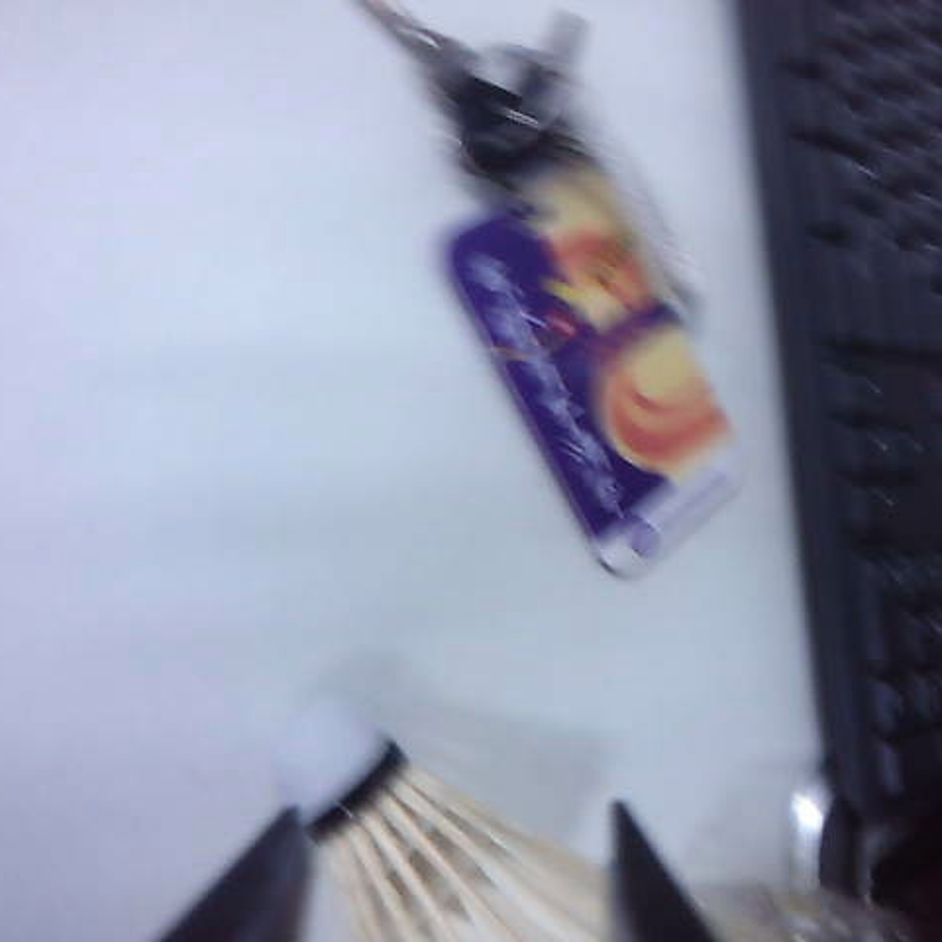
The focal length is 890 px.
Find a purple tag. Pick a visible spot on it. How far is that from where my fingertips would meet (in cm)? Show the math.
Where the fingertips would meet: pixel (465, 815), depth ~ 9.6 cm
Purple tag: pixel (585, 403), depth ~ 26.4 cm
Forward = object depth - fingertip depth = 26.4 - 9.6 = 16.8 cm
Right of the fingertips ~ 2.0 cm
Down from the fingertips ~ -5.6 cm
Straight-line distance = sqrt(forward**2 + right**2 + down**2) = sqrt(16.8**2 + 2.0**2 + (-5.6)**2) = 17.8 cm
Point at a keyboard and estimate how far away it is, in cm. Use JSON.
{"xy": [911, 395], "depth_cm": 31.5}
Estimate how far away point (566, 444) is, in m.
0.26
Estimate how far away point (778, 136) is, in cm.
30.7
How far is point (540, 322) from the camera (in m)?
0.26
